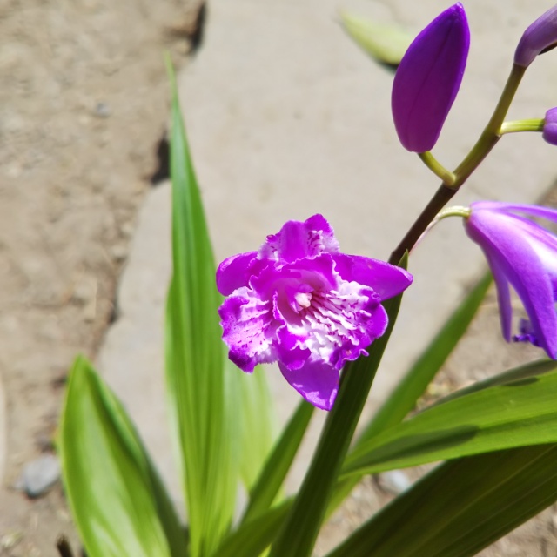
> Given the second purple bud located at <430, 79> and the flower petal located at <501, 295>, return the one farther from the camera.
The flower petal.
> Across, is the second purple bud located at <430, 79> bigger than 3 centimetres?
No.
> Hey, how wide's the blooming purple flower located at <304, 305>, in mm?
43 millimetres.
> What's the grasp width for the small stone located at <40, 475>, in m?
0.02 metres.
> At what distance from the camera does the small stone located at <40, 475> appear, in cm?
46 centimetres.
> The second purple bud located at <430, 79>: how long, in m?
0.03 metres.
